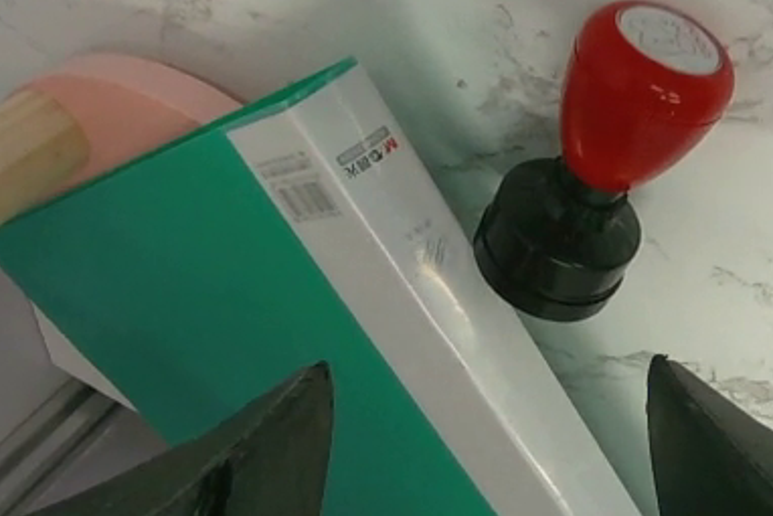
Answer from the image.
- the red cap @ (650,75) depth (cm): 16.0
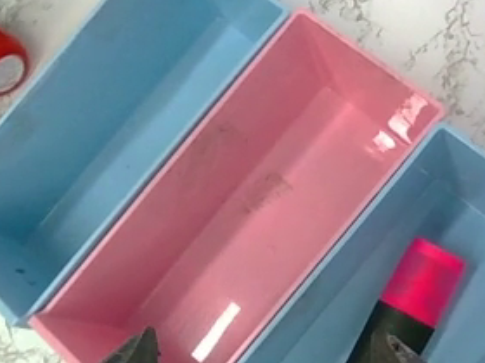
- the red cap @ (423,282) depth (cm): 29.1
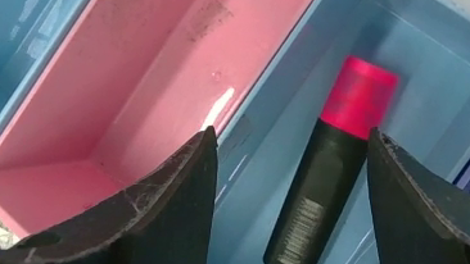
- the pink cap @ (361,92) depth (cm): 22.2
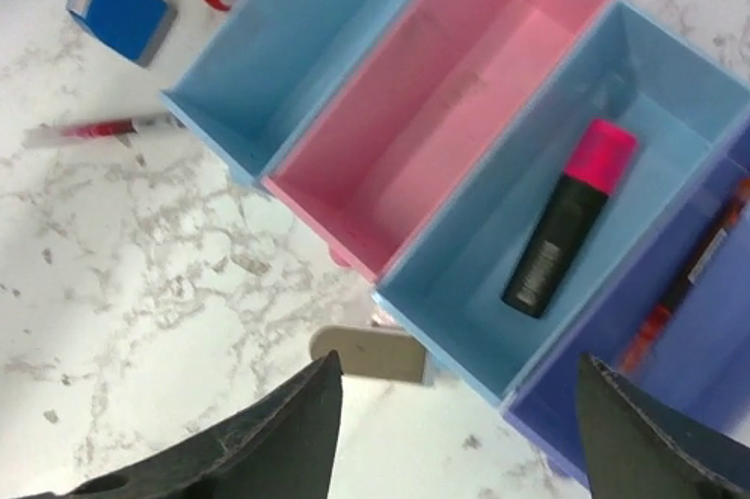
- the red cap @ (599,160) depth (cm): 29.5
